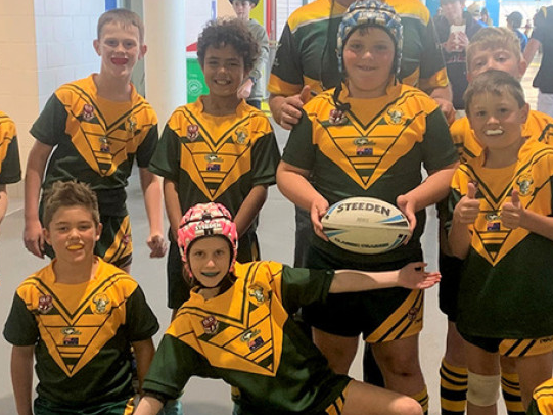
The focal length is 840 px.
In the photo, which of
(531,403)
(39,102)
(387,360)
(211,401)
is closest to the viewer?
(531,403)

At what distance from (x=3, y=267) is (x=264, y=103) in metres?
9.22

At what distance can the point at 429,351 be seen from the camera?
419 cm

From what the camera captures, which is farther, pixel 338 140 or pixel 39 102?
pixel 39 102

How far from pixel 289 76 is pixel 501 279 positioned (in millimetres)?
1147

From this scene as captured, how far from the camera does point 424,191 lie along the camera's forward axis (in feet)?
8.53

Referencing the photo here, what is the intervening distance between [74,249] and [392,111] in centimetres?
114

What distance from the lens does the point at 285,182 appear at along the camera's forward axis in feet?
8.97

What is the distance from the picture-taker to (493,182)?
8.61 ft

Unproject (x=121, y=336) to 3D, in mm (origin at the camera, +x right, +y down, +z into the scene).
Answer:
(-547, 455, 2920)

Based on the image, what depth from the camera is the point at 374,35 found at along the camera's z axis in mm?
2576

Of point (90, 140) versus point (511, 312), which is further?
point (90, 140)

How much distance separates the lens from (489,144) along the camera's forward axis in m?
2.62

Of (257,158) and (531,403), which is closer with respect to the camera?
(531,403)

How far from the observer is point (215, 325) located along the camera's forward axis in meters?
2.56

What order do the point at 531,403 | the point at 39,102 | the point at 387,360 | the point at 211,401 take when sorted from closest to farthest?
the point at 531,403 → the point at 387,360 → the point at 211,401 → the point at 39,102

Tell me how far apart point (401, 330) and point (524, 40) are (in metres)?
16.6

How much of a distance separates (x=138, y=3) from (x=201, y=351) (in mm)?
7782

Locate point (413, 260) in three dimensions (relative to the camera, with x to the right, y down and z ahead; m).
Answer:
(0.44, 0.17, 2.73)

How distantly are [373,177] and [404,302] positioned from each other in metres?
0.41

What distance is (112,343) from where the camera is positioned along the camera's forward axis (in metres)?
2.90

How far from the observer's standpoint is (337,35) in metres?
2.92

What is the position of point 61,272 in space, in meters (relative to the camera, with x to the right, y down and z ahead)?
(-0.75, 0.23, 2.90)
